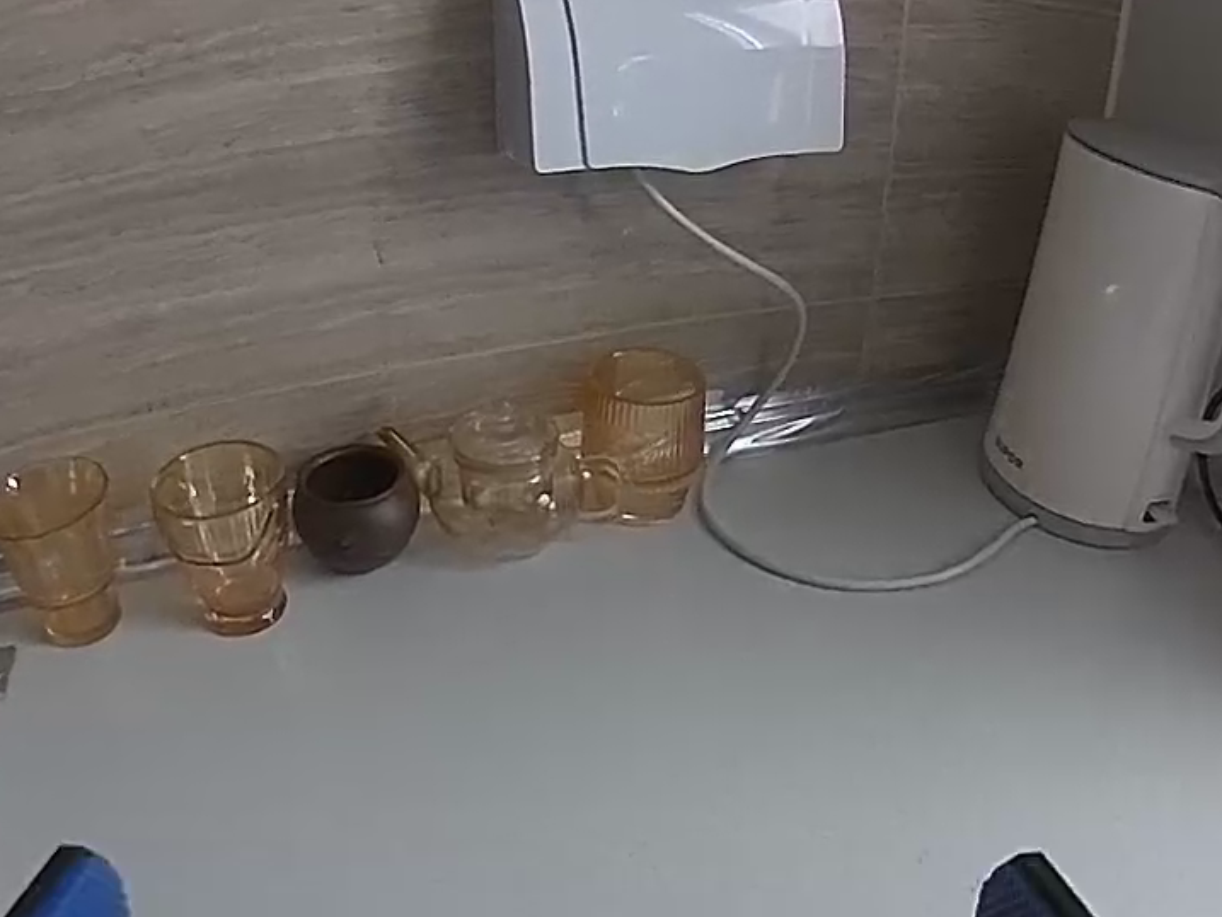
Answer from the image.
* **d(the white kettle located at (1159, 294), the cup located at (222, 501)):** 53.9 centimetres
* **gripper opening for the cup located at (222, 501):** 6.6 centimetres
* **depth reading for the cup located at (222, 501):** 53.0 centimetres
